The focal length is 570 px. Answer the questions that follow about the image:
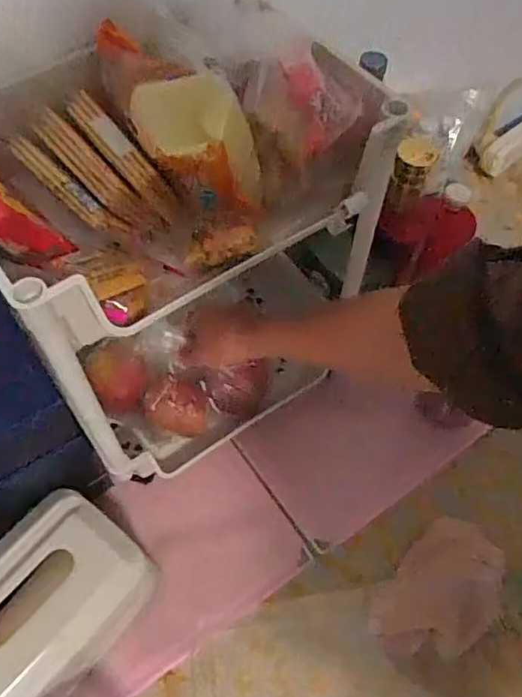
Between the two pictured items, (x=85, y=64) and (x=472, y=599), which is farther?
(x=472, y=599)

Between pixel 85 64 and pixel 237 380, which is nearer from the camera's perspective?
pixel 85 64

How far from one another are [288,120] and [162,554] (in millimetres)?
420

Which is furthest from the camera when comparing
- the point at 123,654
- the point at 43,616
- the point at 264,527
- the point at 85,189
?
the point at 264,527

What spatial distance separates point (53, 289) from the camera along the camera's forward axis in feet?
1.005

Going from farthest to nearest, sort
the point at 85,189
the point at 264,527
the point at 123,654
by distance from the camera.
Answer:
the point at 264,527
the point at 123,654
the point at 85,189

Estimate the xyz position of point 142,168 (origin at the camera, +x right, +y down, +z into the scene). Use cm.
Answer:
(-7.8, -11.8, 38.0)

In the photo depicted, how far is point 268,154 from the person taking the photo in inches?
15.86

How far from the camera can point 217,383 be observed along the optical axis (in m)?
0.566

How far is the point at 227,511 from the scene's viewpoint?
596mm

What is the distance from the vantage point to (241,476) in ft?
2.015

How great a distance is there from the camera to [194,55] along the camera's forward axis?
1.268 ft

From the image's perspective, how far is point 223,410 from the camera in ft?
1.876

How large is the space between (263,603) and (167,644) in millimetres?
99

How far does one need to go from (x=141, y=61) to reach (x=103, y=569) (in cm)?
40.1

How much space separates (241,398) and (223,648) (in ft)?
0.785

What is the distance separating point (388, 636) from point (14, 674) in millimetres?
332

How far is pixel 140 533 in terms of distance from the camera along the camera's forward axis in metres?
0.578

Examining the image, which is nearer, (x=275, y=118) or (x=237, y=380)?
(x=275, y=118)

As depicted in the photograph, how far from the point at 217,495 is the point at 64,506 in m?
0.161

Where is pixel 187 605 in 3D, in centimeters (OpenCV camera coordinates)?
(-7.2, 25.3, 55.0)

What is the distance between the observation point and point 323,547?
58.3 centimetres

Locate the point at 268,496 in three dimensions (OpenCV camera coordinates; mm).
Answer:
(8, 159, 608)
